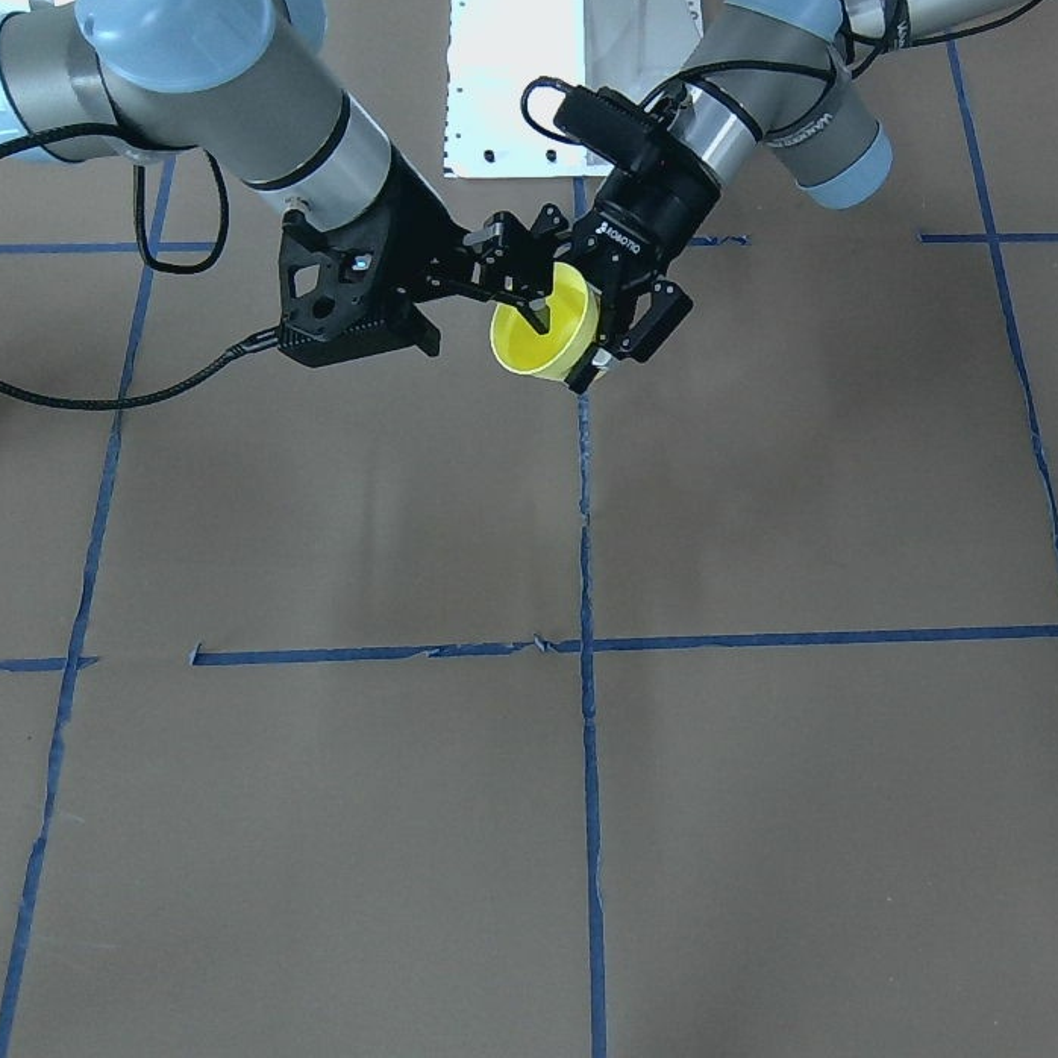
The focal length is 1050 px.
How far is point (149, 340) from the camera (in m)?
0.927
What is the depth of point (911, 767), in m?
0.809
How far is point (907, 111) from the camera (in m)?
1.081
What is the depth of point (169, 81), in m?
0.479
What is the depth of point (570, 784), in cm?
79.2
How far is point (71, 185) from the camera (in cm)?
99.7
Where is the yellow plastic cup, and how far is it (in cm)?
(572, 299), 76.8 cm
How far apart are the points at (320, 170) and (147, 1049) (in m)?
0.588
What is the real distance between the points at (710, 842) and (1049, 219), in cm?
68.6
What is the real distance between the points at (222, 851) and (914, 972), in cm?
50.7
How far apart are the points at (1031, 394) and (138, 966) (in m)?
0.852
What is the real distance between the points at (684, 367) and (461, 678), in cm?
34.2
